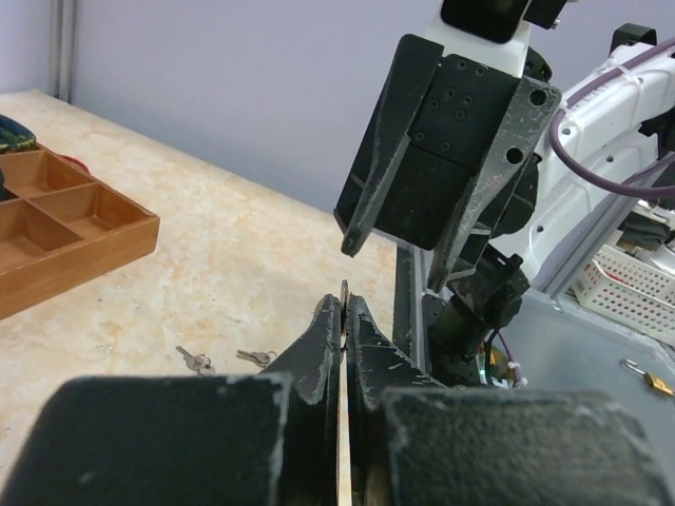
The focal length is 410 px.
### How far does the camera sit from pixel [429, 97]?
0.210 metres

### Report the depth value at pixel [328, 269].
0.598 metres

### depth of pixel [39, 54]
0.706 metres

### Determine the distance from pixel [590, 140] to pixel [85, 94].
0.838 metres

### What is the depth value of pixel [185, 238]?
0.527 metres

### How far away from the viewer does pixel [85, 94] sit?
0.769 metres

